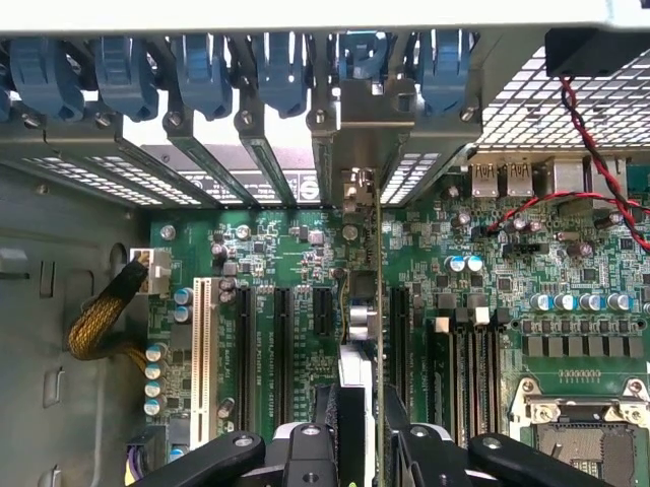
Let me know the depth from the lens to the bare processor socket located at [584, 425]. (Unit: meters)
The camera is 0.206 meters from the bare processor socket located at [584, 425].
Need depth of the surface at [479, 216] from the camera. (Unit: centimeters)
21.6 centimeters from the camera.
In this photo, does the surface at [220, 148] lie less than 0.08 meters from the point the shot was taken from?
No
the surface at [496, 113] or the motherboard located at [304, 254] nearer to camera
The surface at [496, 113].
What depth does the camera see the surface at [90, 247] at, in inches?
Its depth is about 7.1 inches.
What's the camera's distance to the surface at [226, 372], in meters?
About 0.214 meters.
